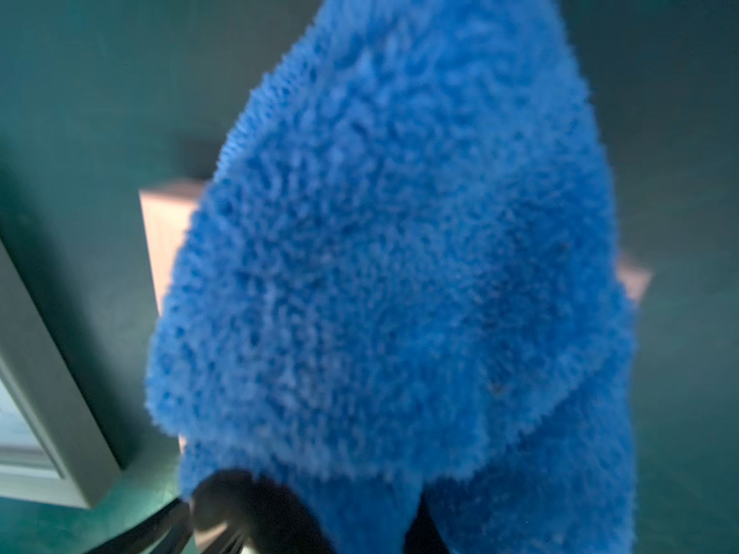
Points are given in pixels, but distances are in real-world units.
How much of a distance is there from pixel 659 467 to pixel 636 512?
2.4cm

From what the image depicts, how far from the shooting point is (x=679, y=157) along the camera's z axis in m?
0.093

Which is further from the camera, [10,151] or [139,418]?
[139,418]

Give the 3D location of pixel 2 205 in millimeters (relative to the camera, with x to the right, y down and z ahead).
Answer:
(-166, -30, 126)

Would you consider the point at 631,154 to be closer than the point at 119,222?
Yes

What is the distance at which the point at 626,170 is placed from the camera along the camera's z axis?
95mm

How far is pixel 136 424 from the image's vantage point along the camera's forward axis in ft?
0.542

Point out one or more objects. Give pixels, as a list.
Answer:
- blue cloth (408, 287)

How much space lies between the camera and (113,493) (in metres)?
0.198

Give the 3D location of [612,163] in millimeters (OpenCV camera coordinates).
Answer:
(69, -30, 95)

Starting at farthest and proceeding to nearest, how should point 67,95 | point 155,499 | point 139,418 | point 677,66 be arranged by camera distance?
1. point 155,499
2. point 139,418
3. point 67,95
4. point 677,66

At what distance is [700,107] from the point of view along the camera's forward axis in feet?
0.290

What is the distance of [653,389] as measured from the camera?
0.386 feet

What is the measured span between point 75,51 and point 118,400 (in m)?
0.155

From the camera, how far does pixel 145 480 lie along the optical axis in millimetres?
185

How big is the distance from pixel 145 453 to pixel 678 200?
262mm

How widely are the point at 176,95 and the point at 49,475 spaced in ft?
0.713

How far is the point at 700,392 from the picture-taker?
0.379 feet
